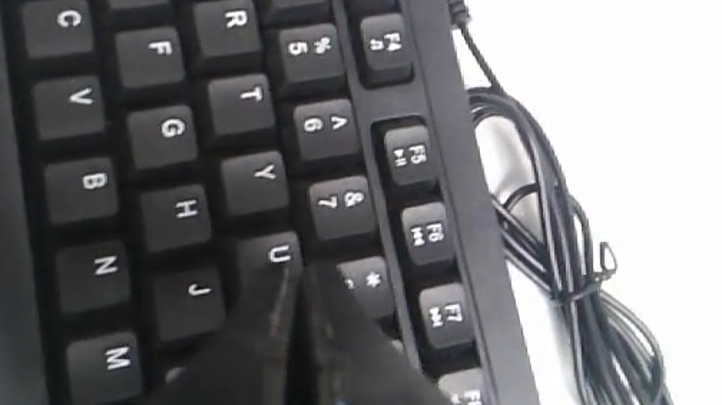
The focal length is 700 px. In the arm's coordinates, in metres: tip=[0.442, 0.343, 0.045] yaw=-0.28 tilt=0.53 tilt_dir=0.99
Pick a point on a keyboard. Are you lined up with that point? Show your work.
Keyboard: pixel (148, 126)
Going straight down, the gripper lands at: (265, 330)
Offset right in the picture ≈ -0.028 m
Offset up in the picture ≈ 0.045 m
Picture right, in the arm's axes = (cos(yaw), sin(yaw)) = (cos(-0.28), sin(-0.28)) = (0.961, -0.276)
Picture up, in the arm's axes = (-sin(yaw), cos(yaw)) = (0.276, 0.961)
Move = offset right × picture right + offset up × picture up = -0.028 × (0.961, -0.276) + 0.045 × (0.276, 0.961) = (-0.014, 0.051) m
Goal = tip + move = (0.442, 0.343) + (-0.014, 0.051) = (0.428, 0.394) m
Length of the move = √((-0.014)² + 0.051²) = 0.053 m
Lined up (within 0.02 m)? 0.053 ≥ 0.02, so no
